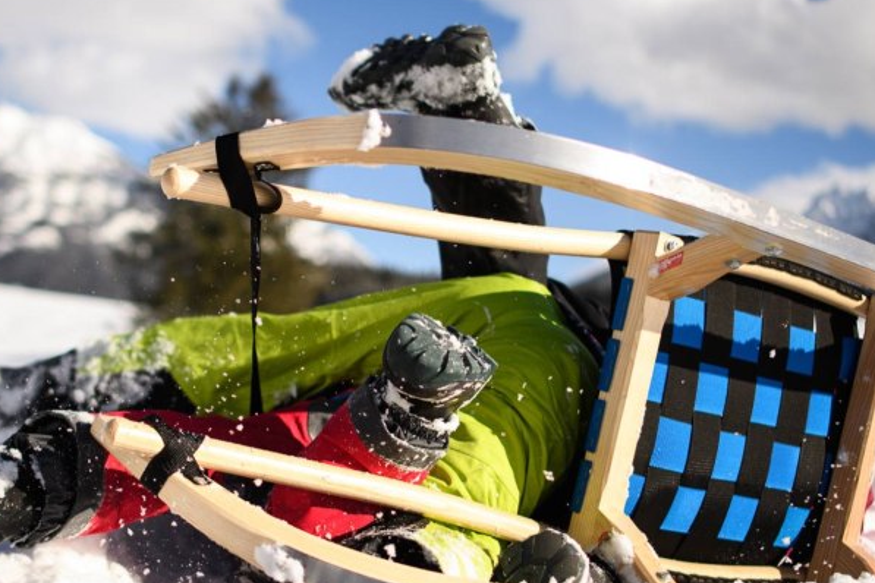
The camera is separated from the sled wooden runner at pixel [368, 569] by 888 millimetres.
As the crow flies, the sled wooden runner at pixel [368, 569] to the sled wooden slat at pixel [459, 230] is 417 millimetres.
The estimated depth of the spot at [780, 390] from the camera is 1213 millimetres.
